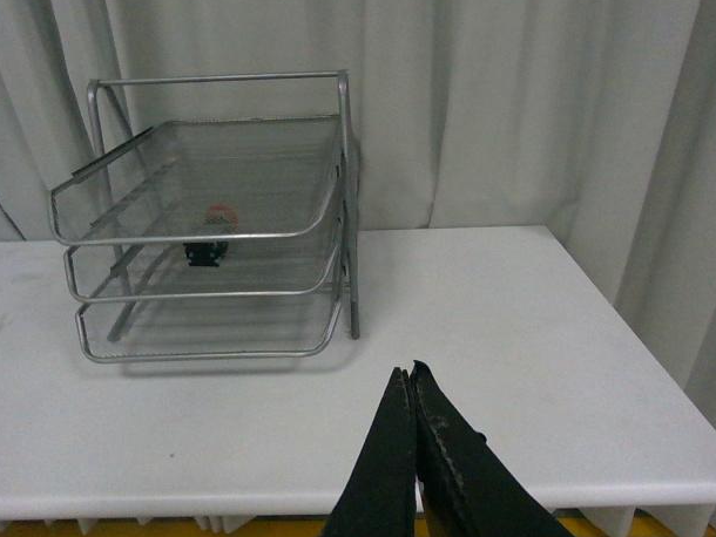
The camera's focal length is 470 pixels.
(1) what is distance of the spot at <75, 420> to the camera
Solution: That's 17 inches.
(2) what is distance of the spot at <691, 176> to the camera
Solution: That's 27 inches.
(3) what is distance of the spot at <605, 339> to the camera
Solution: That's 21 inches.
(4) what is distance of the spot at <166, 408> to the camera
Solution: That's 18 inches.
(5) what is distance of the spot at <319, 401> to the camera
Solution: That's 18 inches.
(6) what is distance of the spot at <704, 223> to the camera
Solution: That's 27 inches.
